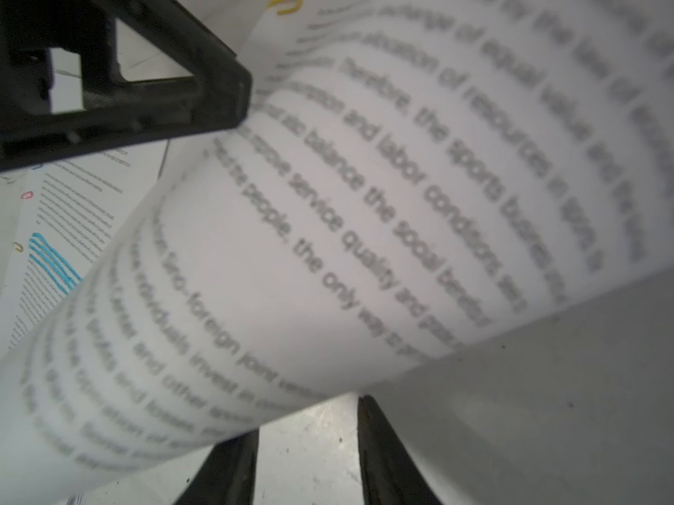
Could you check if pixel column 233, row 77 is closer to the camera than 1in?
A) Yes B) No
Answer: B
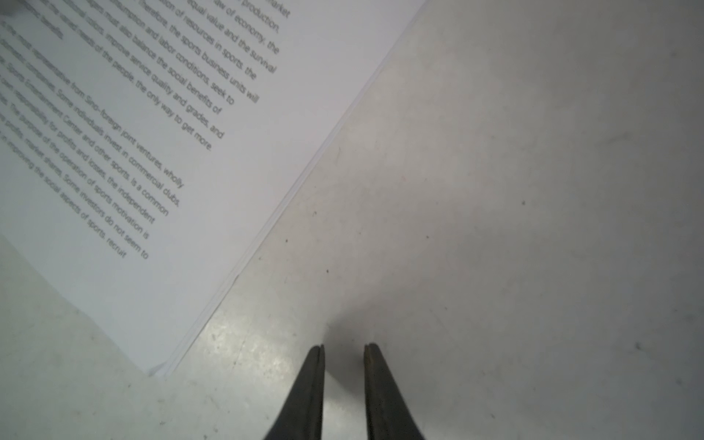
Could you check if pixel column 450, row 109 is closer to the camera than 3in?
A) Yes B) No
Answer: B
